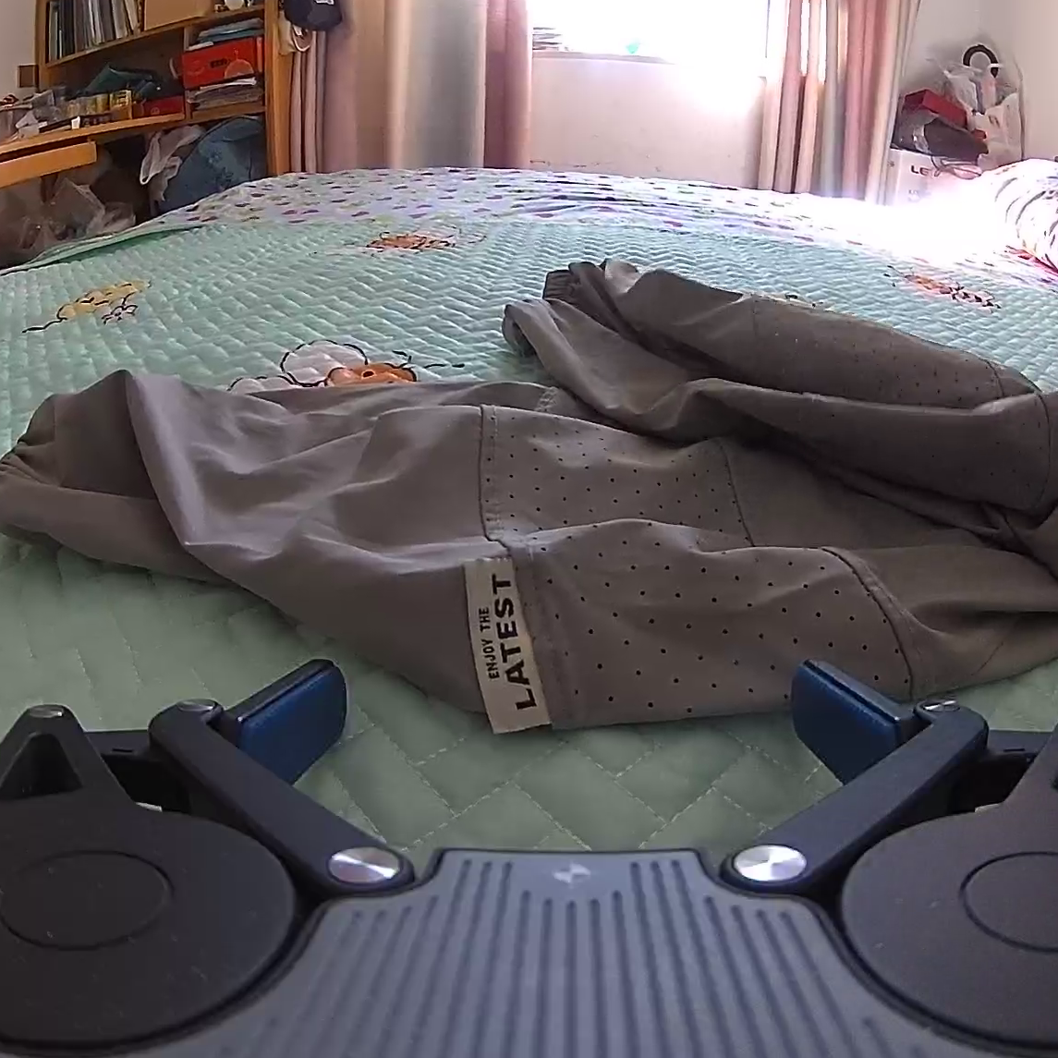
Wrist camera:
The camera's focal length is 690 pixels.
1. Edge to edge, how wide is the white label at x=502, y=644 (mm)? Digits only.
13
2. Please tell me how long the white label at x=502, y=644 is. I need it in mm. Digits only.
39
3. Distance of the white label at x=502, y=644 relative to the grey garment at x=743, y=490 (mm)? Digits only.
108
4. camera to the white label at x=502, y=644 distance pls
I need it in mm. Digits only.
149
